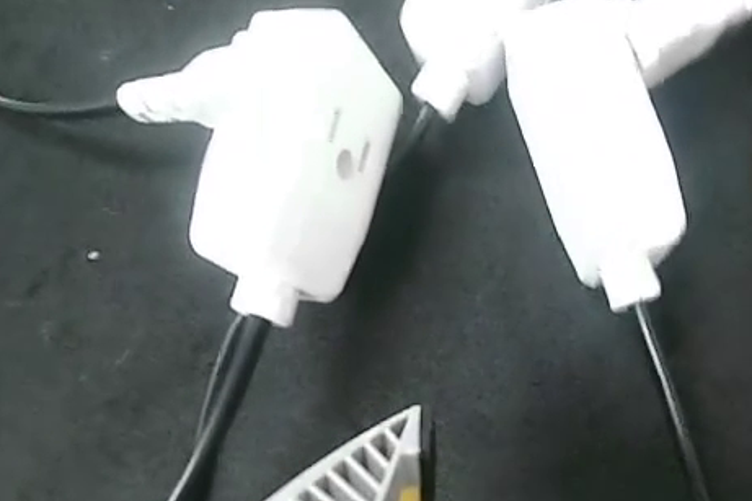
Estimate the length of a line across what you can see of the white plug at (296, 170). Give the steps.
Actual size ≈ 4.8 cm
Endpoints: (230, 45), (349, 271)
Size in the image = √((349 - 230)² + (271 - 45)²) = 255 px
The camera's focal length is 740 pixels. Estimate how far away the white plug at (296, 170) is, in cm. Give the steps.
Distance from the camera = focal length · actual size / size in the image = 740 · 4.8 / 255 = 13.9 cm
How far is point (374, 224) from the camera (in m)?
0.165
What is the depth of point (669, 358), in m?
0.152
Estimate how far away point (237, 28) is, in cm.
17.7
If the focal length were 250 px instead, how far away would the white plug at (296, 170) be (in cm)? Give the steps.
Distance from the camera = focal length · actual size / size in the image = 250 · 4.8 / 255 = 4.7 cm
